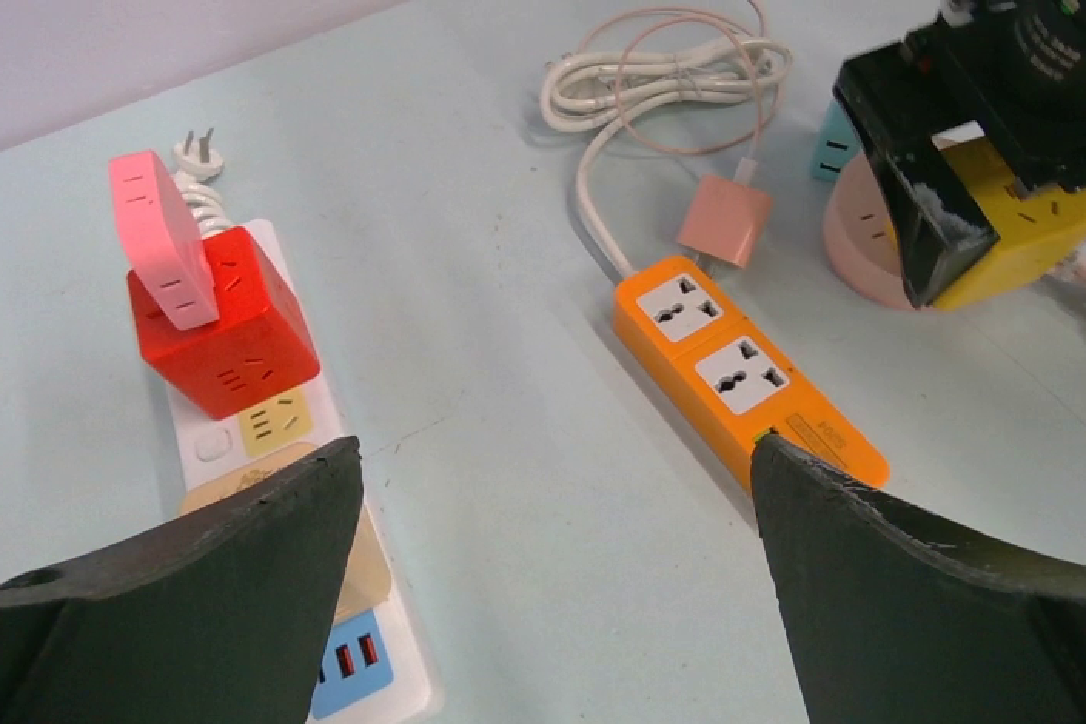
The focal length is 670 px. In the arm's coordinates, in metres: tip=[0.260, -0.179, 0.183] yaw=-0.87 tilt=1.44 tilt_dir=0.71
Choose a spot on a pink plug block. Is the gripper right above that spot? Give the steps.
Pink plug block: at (151, 214)
Spot straight below the gripper: (592, 623)
Gap right in the image ≈ -0.154 m
Gap up in the image ≈ 0.118 m
Image right, in the arm's axes = (cos(yaw), sin(yaw)) = (cos(-0.87), sin(-0.87)) = (0.645, -0.764)
Image up, in the arm's axes = (-sin(yaw), cos(yaw)) = (0.764, 0.645)
Move = gap right × image right + gap up × image up = -0.154 × (0.645, -0.764) + 0.118 × (0.764, 0.645) = (-0.009, 0.194) m
Target = tip + move = (0.260, -0.179) + (-0.009, 0.194) = (0.251, 0.015) m
Distance to move = √((-0.009)² + 0.194²) = 0.194 m
Lined up (within 0.02 m)? 0.194 ≥ 0.02, so no
